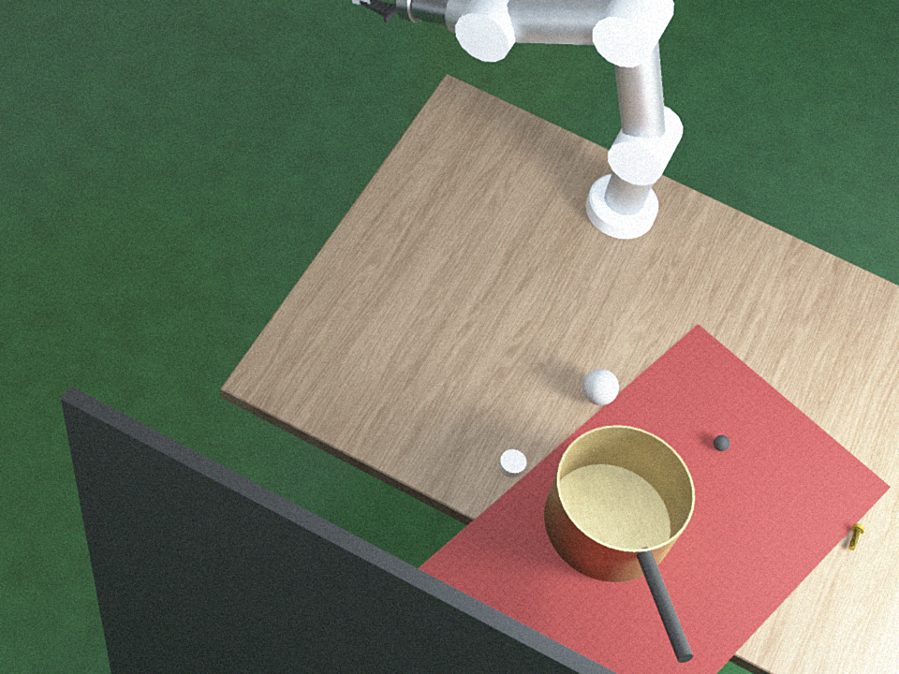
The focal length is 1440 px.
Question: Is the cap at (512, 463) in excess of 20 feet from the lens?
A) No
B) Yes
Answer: A

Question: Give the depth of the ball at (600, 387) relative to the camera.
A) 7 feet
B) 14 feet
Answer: A

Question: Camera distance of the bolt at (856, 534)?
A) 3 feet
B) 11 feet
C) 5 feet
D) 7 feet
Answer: D

